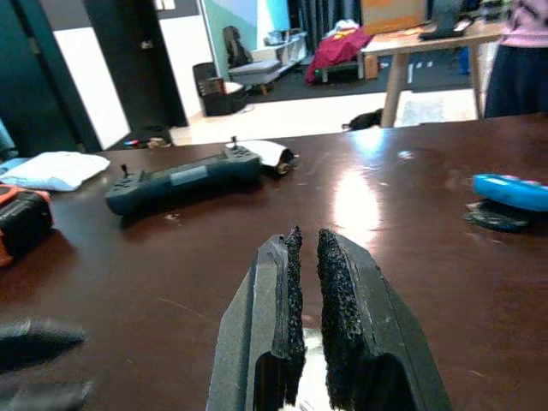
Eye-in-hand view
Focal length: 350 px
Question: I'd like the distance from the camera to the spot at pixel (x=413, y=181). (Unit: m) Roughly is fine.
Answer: About 0.40 m.

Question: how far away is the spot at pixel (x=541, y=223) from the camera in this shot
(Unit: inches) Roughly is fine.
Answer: About 12 in.

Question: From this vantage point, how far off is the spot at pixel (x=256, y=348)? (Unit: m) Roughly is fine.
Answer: About 0.07 m.

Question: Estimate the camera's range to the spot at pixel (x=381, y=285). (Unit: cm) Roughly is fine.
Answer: About 8 cm.

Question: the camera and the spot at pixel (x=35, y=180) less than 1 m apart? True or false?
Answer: True.

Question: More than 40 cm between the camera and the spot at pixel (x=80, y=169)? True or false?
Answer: True.

